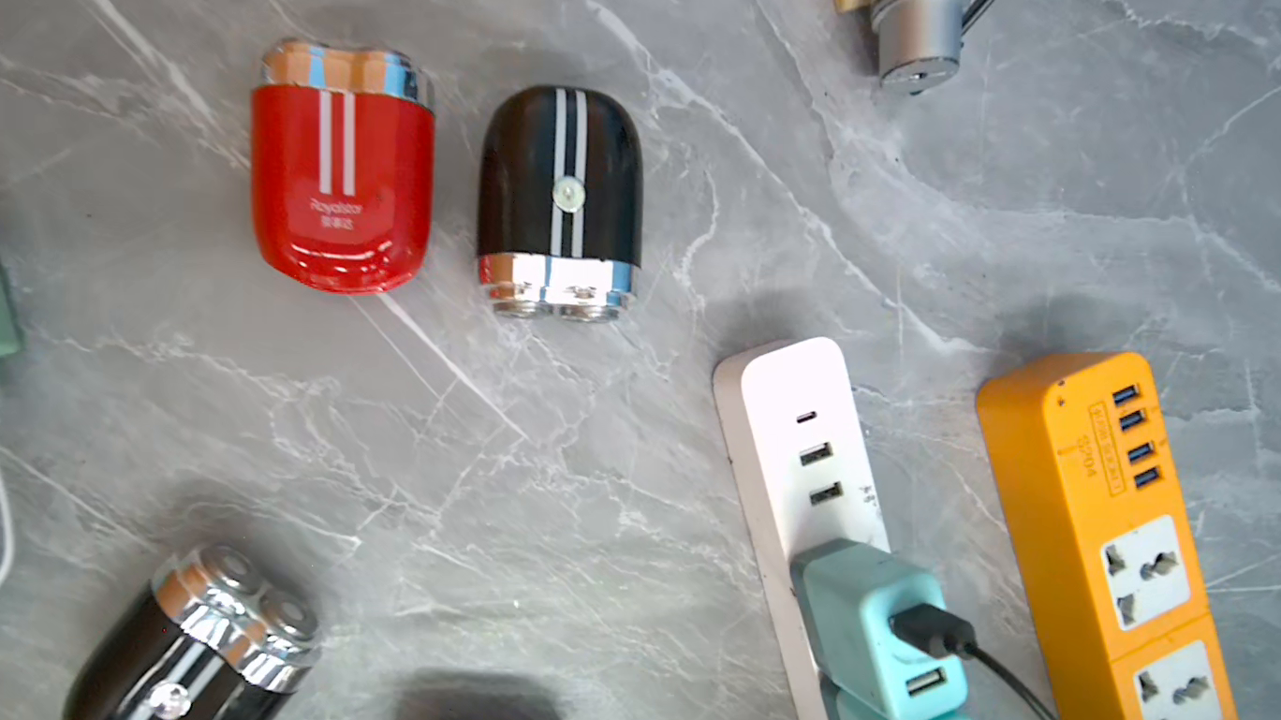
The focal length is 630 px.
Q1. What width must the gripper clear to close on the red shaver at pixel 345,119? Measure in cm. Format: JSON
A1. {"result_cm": 5.4}

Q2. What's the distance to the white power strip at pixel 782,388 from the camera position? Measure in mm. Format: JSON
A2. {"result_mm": 220}

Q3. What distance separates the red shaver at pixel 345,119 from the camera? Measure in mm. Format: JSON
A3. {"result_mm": 189}

